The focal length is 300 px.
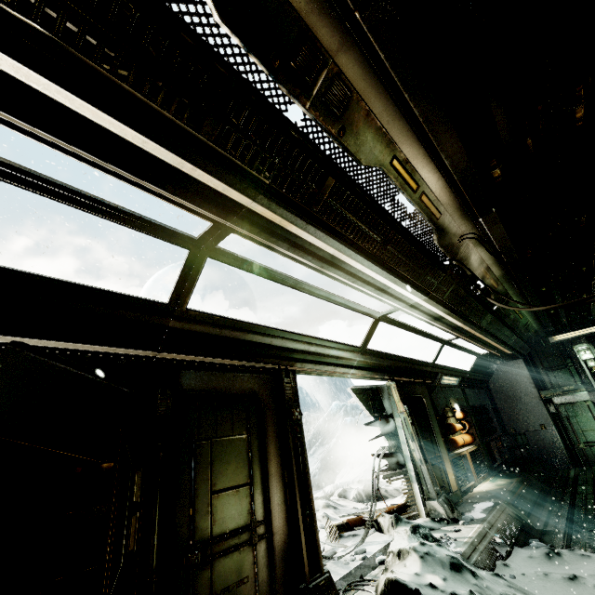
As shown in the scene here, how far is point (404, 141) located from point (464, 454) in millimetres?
8972

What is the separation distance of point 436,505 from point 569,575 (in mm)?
1992

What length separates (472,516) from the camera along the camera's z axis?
555 centimetres

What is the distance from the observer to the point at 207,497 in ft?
9.75

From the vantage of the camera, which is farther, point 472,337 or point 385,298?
point 472,337

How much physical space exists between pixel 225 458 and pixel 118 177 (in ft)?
9.52

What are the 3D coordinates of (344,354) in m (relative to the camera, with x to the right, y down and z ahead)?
(0.82, 1.00, 5.21)

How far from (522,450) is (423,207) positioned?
38.8ft

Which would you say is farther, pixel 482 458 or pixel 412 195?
pixel 482 458

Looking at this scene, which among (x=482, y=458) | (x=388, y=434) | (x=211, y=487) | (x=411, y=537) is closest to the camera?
(x=211, y=487)

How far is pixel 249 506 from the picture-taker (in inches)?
128

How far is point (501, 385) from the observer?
12.7 metres

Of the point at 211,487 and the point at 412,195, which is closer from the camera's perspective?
the point at 211,487

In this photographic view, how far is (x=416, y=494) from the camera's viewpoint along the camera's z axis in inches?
235

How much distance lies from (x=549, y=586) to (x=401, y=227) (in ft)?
16.8

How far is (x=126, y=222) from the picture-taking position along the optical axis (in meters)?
2.48

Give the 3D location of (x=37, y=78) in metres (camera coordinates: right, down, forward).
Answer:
(-1.33, -1.12, 1.52)

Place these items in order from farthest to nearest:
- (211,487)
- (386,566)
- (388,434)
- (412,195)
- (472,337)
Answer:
(472,337)
(388,434)
(386,566)
(412,195)
(211,487)

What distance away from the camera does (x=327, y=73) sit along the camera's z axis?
2221 millimetres

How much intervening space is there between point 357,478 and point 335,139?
17.1 m

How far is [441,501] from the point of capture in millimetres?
5758

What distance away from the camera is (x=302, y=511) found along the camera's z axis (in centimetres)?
350

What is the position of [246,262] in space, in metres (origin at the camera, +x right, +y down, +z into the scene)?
(-0.56, -0.39, 3.29)
